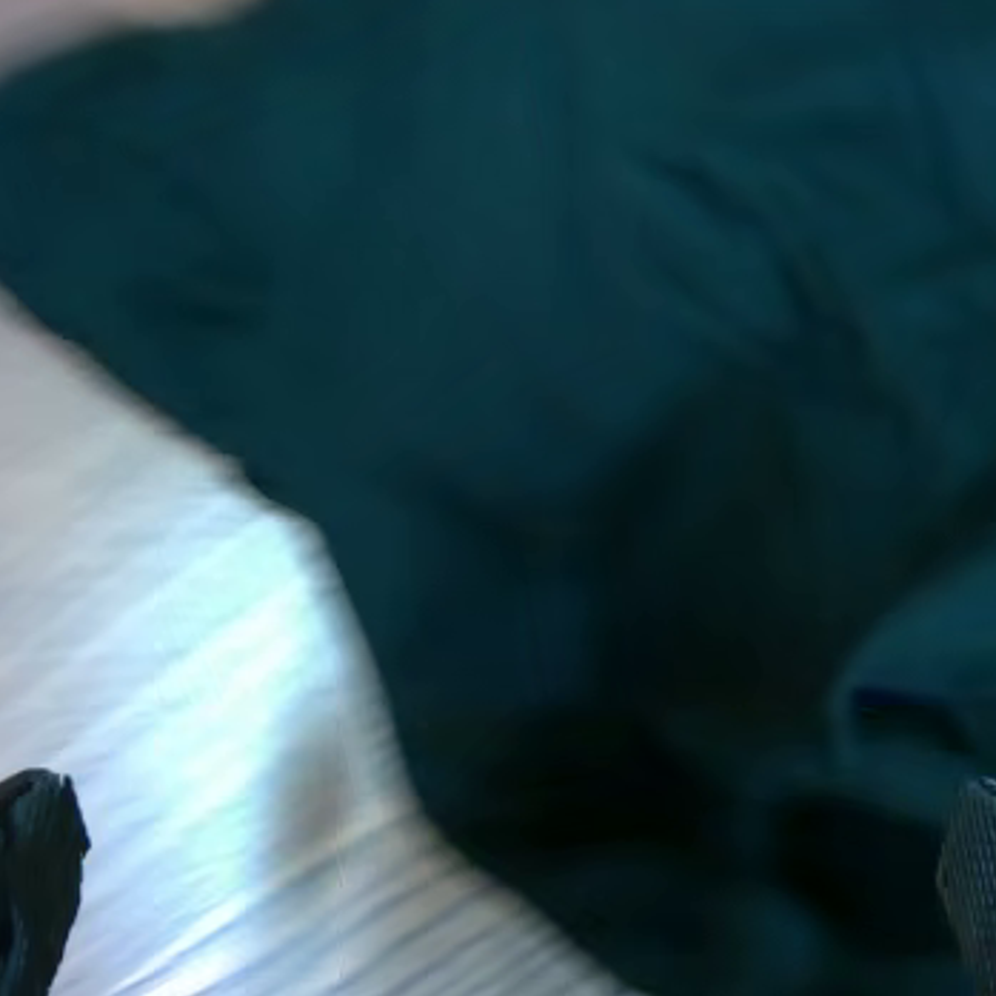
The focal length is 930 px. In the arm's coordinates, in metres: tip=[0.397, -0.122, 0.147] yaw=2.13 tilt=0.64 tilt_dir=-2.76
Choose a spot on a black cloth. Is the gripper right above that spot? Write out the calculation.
Black cloth: at (800, 332)
Going straight down, the gripper lands at: (436, 727)
Offset right in the picture ≈ 0.107 m
Offset up in the picture ≈ 0.116 m
Picture right, in the arm's axes = (cos(yaw), sin(yaw)) = (cos(2.13), sin(2.13)) = (-0.531, 0.848)
Picture up, in the arm's axes = (-sin(yaw), cos(yaw)) = (-0.848, -0.531)
Move = offset right * picture right + offset up * picture up = 0.107 * (-0.531, 0.848) + 0.116 * (-0.848, -0.531) = (-0.155, 0.029) m
Target = tip + move = (0.397, -0.122) + (-0.155, 0.029) = (0.242, -0.093) m
Distance to move = sqrt((-0.155)^2 + 0.029^2) = 0.158 m
Lined up (within 0.02 m)? 0.158 >= 0.02, so no
